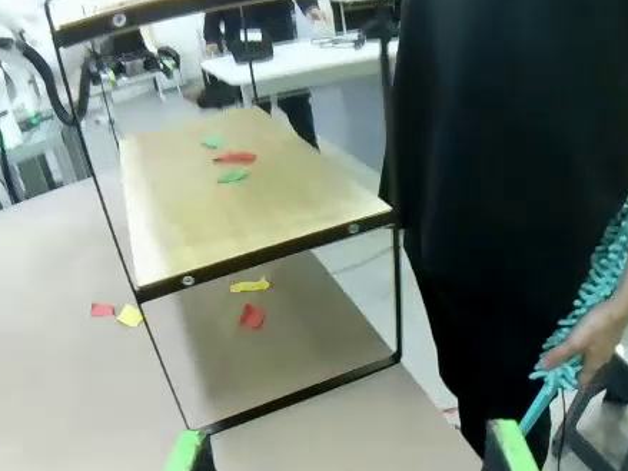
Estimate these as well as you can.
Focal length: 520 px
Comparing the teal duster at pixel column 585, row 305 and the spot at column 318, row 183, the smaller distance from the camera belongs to the spot at column 318, row 183.
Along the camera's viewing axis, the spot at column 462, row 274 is 628 mm out.
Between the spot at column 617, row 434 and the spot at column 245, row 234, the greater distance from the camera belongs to the spot at column 617, row 434.
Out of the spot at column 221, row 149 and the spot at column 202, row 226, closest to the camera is the spot at column 202, row 226.
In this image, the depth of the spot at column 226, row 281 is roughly 646 mm.
